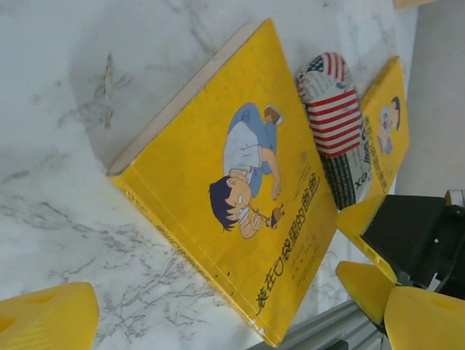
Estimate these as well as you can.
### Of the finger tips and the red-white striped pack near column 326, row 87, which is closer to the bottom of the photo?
The finger tips are nearer the bottom of the photo than the red-white striped pack near column 326, row 87.

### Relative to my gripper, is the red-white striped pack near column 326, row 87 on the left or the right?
My answer: right.

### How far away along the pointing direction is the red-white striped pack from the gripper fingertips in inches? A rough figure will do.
The red-white striped pack: 8 in.

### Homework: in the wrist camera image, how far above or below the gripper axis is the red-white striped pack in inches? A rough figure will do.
1 in up relative to the gripper axis.

